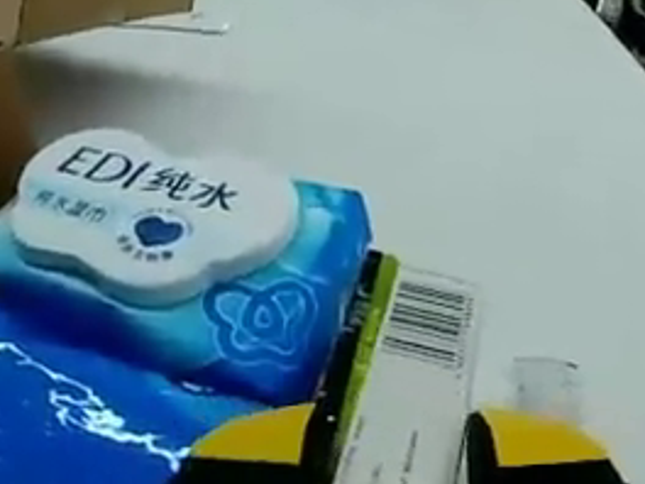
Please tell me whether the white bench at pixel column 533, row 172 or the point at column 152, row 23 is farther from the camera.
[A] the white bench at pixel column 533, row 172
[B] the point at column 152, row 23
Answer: B
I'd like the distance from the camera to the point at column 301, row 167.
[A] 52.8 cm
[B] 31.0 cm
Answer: B
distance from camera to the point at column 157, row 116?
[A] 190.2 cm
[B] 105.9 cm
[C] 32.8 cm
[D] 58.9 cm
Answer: C
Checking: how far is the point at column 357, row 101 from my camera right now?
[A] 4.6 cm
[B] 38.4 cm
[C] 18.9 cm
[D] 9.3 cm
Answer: B
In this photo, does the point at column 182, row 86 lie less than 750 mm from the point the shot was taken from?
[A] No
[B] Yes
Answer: B
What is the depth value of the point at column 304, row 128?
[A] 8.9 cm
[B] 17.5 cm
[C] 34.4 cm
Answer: C
